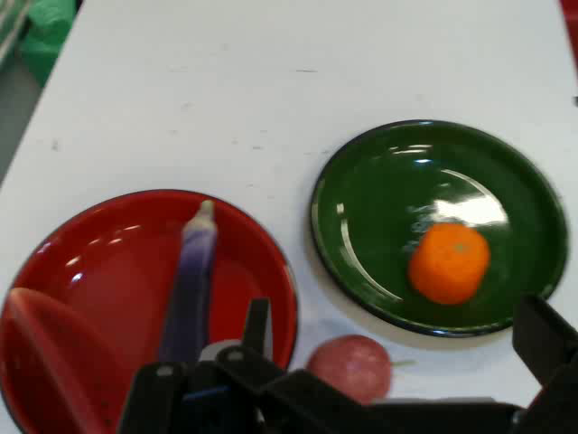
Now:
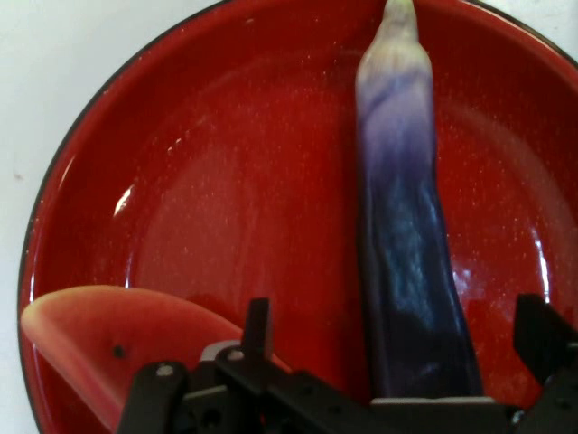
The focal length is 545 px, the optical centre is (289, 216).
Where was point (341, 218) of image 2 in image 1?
[169, 297]
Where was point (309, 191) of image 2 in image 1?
[157, 282]
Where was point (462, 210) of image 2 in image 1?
[226, 299]
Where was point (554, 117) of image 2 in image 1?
[265, 259]
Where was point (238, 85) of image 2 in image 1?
[137, 230]
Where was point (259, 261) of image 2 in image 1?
[123, 312]
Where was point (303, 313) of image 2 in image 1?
[137, 339]
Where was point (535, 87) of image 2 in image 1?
[258, 246]
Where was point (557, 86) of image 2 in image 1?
[264, 245]
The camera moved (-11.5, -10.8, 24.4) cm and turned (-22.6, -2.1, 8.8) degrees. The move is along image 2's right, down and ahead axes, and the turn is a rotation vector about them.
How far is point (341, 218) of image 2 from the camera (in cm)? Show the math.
Same point in image 1: (169, 297)
Lens distortion: small
Without the rotation = (169, 297) rotated by (22.6, 2.1, -8.8) degrees = (186, 96)
Disparity in x = 186 - 341 = -155 px
Pixels from centre = 186 - 289 = -103 px
Depth = (focal length * move right - pixels from centre * move ahead) / disparity = (545 * (-11.5) - (-103) * 24.4) / (-155) = (-6267.5 - (-2513.2)) / (-155) = -3754.3 / (-155) = 24.2 cm
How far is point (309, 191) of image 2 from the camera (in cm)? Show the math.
Same point in image 1: (157, 282)
Lens distortion: small
Without the rotation = (157, 282) rotated by (22.6, 2.1, -8.8) degrees = (170, 83)
Disparity in x = 170 - 309 = -139 px
Pixels from centre = 170 - 289 = -119 px
Depth = (focal length * move right - pixels from centre * move ahead) / disparity = (545 * (-11.5) - (-119) * 24.4) / (-139) = (-6267.5 - (-2903.6)) / (-139) = -3363.9 / (-139) = 24.2 cm
